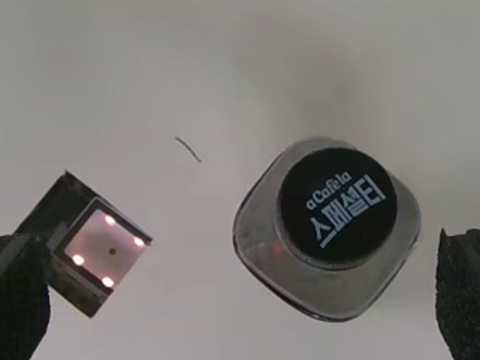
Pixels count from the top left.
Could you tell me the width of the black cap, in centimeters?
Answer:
It measures about 4 cm.
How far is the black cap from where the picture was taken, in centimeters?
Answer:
Approximately 19 cm.
